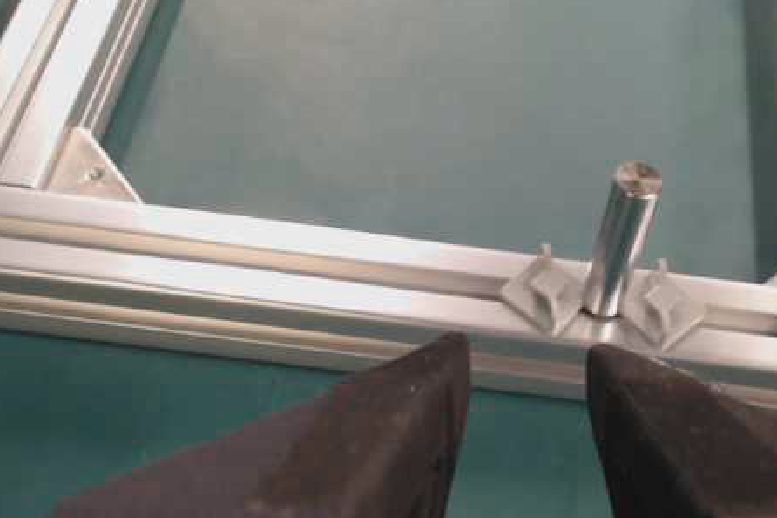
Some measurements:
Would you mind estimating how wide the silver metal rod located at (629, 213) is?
1.2 centimeters
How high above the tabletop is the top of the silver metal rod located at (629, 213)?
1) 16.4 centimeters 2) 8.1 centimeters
2) 8.1 centimeters
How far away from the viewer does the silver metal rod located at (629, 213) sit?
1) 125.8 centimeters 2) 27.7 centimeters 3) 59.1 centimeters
2) 27.7 centimeters
